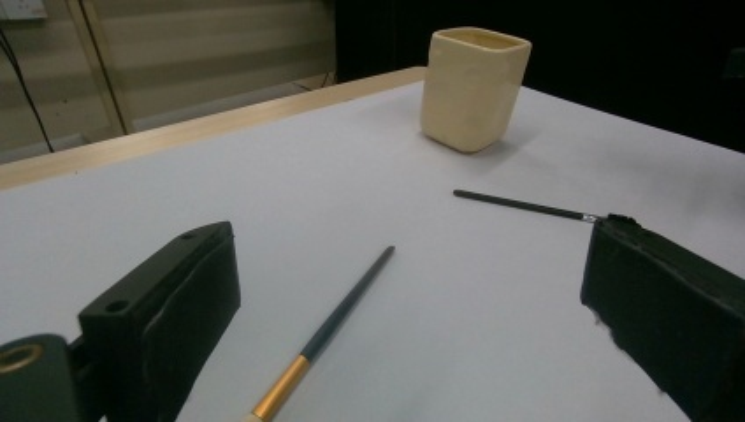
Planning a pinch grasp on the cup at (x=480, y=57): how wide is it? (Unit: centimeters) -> 9
